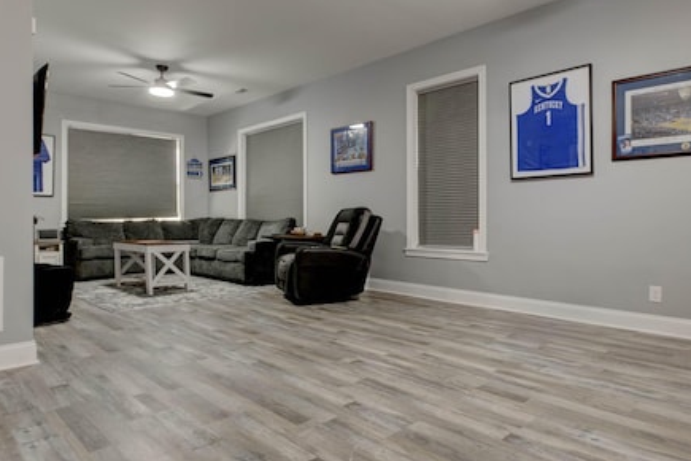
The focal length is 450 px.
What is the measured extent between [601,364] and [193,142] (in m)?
7.97

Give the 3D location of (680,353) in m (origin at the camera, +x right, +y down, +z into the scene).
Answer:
(2.25, 0.82, 2.90)

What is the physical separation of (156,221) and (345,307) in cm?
488

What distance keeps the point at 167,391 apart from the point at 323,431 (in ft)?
3.19

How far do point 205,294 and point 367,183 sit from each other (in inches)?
94.3

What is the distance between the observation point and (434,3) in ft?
13.5

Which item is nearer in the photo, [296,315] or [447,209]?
[296,315]

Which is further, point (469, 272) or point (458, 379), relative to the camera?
point (469, 272)

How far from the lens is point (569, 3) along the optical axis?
388 centimetres

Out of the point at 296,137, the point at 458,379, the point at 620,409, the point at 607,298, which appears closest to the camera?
the point at 620,409

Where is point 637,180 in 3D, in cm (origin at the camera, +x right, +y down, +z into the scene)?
(238, -41, 351)

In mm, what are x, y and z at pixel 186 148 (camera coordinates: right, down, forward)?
(-2967, -1556, 8722)

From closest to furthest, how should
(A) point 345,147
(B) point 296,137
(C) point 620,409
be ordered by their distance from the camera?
1. (C) point 620,409
2. (A) point 345,147
3. (B) point 296,137

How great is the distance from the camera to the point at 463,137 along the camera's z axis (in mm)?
4938

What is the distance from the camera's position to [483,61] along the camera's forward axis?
4561mm

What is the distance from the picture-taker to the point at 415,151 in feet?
17.3

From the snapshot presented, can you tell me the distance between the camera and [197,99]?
758 centimetres

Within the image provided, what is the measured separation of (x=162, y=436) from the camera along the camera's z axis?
6.38 feet

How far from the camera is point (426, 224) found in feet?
17.6

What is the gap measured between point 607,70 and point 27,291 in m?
4.62

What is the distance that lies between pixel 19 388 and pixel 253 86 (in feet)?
17.3

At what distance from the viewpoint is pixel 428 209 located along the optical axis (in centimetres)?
534

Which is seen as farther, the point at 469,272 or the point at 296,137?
the point at 296,137
